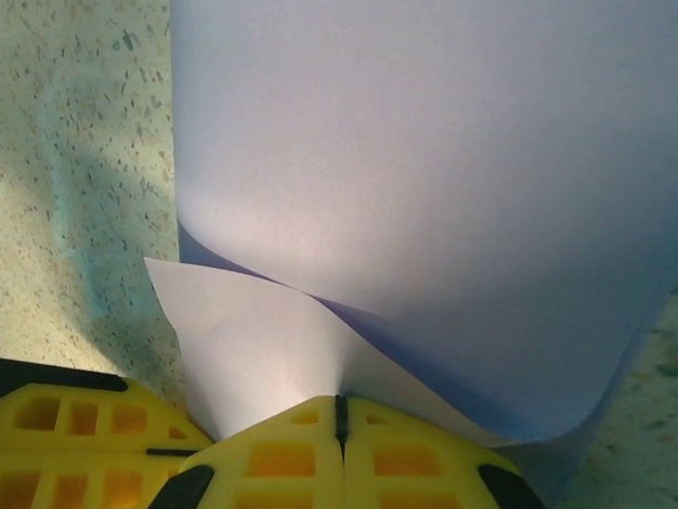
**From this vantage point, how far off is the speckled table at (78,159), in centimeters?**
14.0 centimeters.

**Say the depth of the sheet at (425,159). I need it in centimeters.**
6.7 centimeters.

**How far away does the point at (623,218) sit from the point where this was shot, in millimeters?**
53 millimeters.

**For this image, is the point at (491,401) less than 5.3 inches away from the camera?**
Yes.

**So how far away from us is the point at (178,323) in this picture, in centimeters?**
12.7 centimeters.

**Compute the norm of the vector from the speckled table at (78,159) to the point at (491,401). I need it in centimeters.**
14.3 centimeters.

